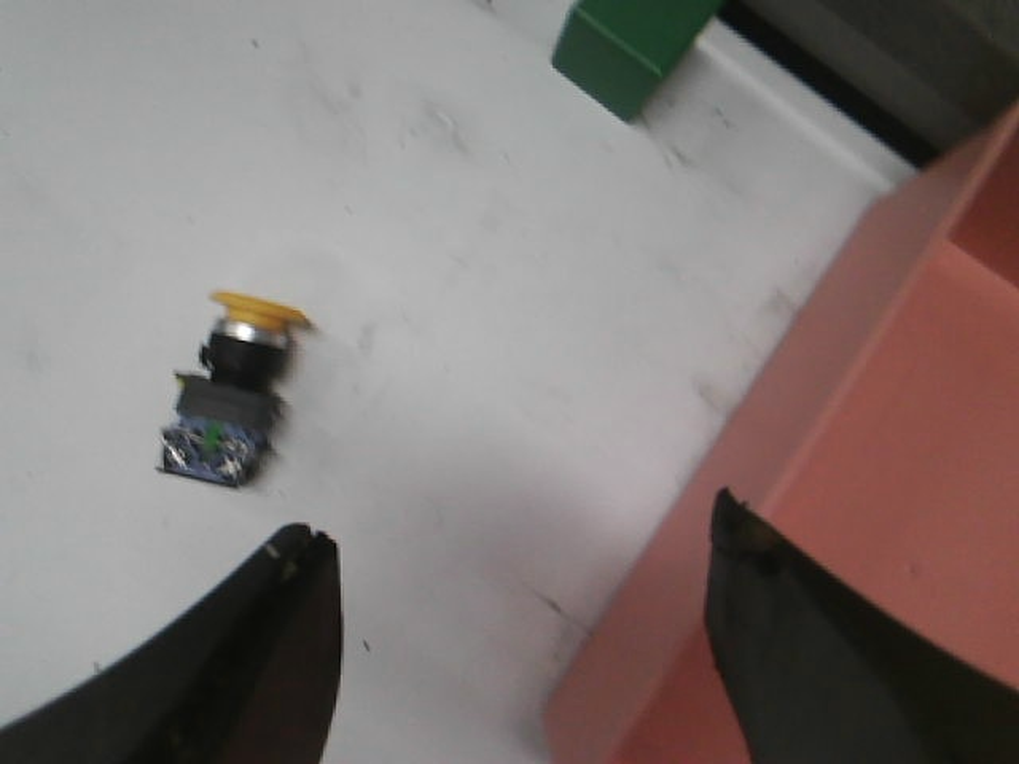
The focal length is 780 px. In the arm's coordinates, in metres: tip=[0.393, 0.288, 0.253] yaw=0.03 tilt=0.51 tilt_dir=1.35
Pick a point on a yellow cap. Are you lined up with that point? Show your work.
Yellow cap: at (245, 309)
Spot straight below the gripper: (450, 510)
Gap right in the picture ≈ -0.080 m
Gap up in the picture ≈ 0.080 m
Picture right, in the arm's axes = (cos(yaw), sin(yaw)) = (cos(0.03), sin(0.03)) = (1.000, 0.030)
Picture up, in the arm's axes = (-sin(yaw), cos(yaw)) = (-0.030, 1.000)
Move = gap right × picture right + gap up × picture up = -0.080 × (1.000, 0.030) + 0.080 × (-0.030, 1.000) = (-0.082, 0.078) m
Target = tip + move = (0.393, 0.288) + (-0.082, 0.078) = (0.311, 0.366) m
Length of the move = √((-0.082)² + 0.078²) = 0.113 m
Lined up (within 0.02 m)? 0.113 ≥ 0.02, so no
